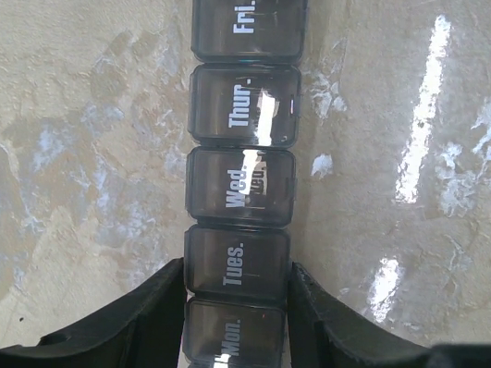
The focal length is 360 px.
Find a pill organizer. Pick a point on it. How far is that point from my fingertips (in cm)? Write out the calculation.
Where the fingertips would meet: at (236, 269), depth ≈ 14.8 cm
Pill organizer: at (249, 24), depth ≈ 12.1 cm
Ahead = object depth - fingertip depth = 12.1 - 14.8 = -2.7 cm
Right of the fingertips ≈ 0.6 cm
Down from the fingertips ≈ -8.7 cm
Total distance = sqrt(ahead^2 + right^2 + down^2) = sqrt((-2.7)^2 + 0.6^2 + (-8.7)^2) = 9.1 cm
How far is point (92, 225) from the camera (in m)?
0.18
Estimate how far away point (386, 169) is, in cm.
15.0
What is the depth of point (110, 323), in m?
0.08
